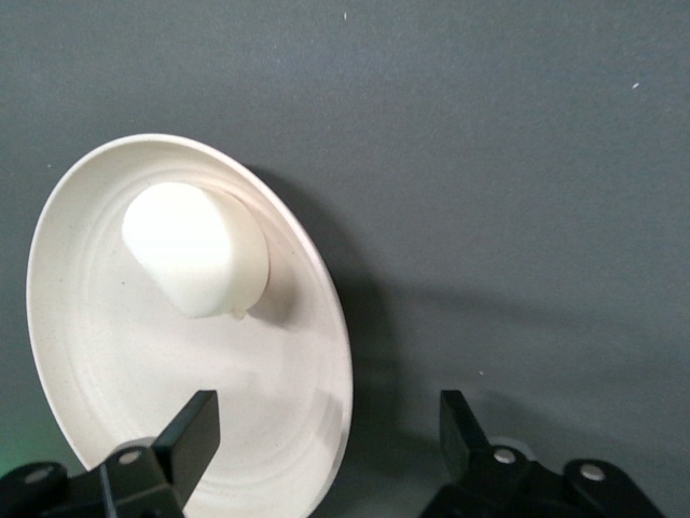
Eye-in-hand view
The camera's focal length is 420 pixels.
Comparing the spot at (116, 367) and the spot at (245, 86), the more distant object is the spot at (116, 367).
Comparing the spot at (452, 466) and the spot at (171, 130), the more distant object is the spot at (171, 130).
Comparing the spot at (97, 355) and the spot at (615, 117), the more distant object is the spot at (97, 355).
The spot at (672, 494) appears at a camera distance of 6 inches.
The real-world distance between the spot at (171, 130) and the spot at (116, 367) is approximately 5 inches.
